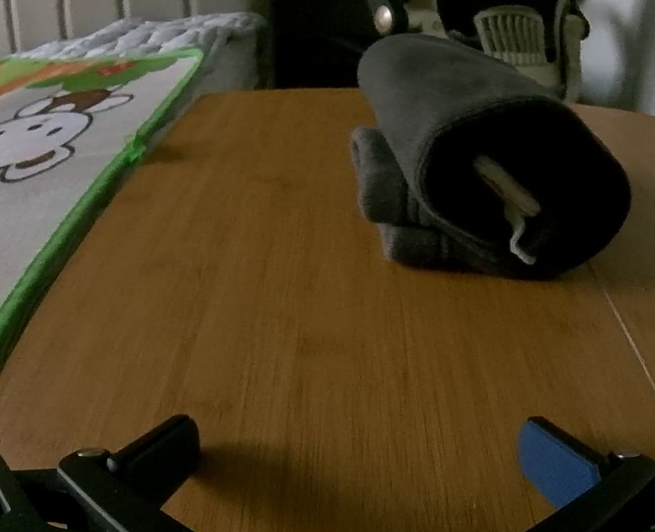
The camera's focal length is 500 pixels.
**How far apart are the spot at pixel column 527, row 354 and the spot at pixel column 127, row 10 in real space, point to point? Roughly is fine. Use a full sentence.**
Taking depth into account, the spot at pixel column 527, row 354 and the spot at pixel column 127, row 10 are 132 cm apart.

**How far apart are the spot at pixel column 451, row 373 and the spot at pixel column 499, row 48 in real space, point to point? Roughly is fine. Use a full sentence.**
Taking depth into account, the spot at pixel column 451, row 373 and the spot at pixel column 499, row 48 are 87 cm apart.

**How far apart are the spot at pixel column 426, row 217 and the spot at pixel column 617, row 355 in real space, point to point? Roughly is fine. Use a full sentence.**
Taking depth into account, the spot at pixel column 426, row 217 and the spot at pixel column 617, row 355 are 10 cm apart.

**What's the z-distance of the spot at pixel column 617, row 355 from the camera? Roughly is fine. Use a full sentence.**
In camera coordinates, the spot at pixel column 617, row 355 has a depth of 18 cm.

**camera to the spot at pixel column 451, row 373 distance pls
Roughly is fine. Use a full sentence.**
From the viewpoint of this photo, the spot at pixel column 451, row 373 is 17 cm away.

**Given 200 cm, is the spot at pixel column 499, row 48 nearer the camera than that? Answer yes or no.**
yes

